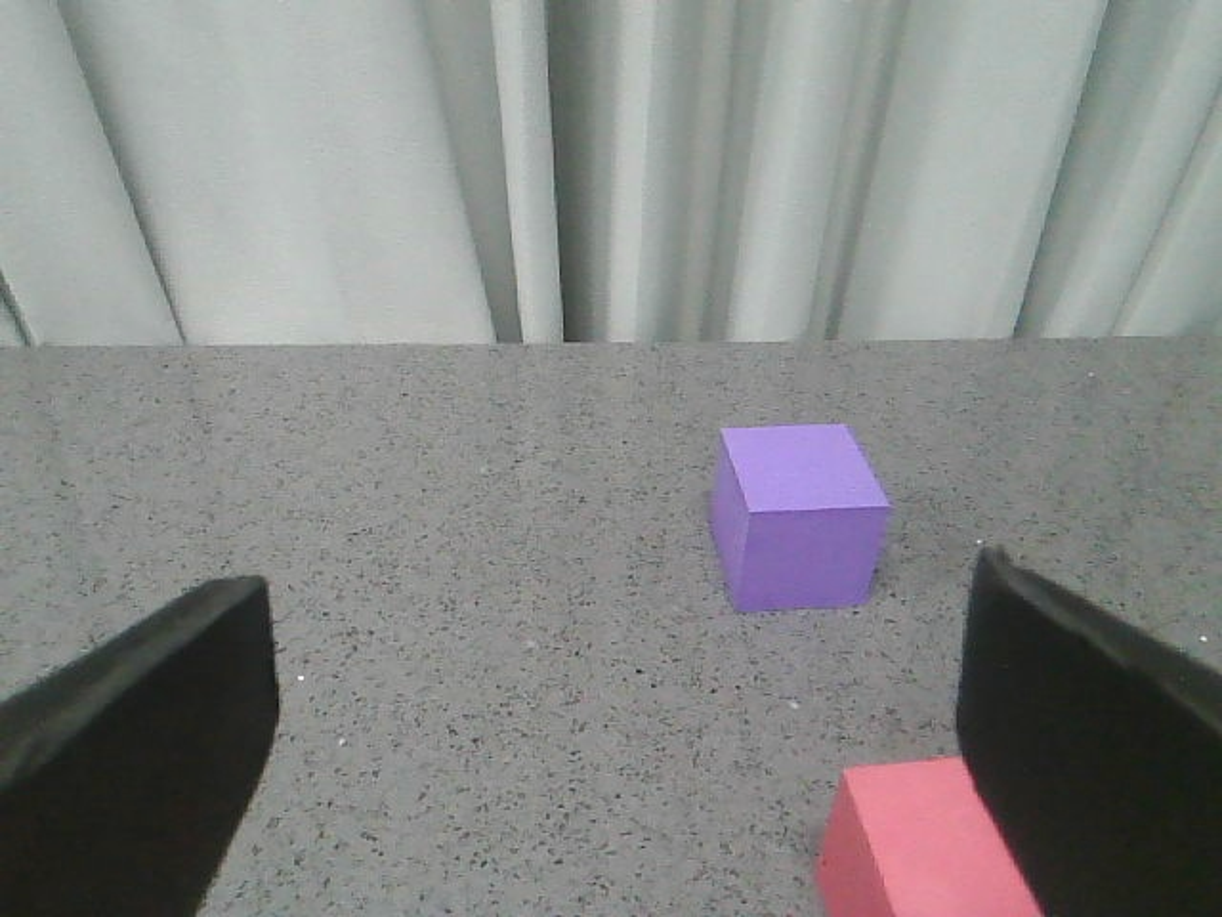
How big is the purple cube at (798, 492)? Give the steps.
Actual size ≈ 8.1 cm
Edges: (796, 427), (803, 607)
Apparent size = √((803 − 796)² + (607 − 427)²) = 180 px
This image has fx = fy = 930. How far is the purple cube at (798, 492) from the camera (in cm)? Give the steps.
Distance from the camera = focal length × actual size ÷ apparent size = 930 × 8.1 ÷ 180 = 41.9 cm
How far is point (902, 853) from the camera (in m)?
0.267
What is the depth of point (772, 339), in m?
0.631
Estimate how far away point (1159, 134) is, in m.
0.562
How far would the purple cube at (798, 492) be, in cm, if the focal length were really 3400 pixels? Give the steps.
Distance from the camera = focal length × actual size ÷ apparent size = 3400 × 8.1 ÷ 180 = 153.0 cm
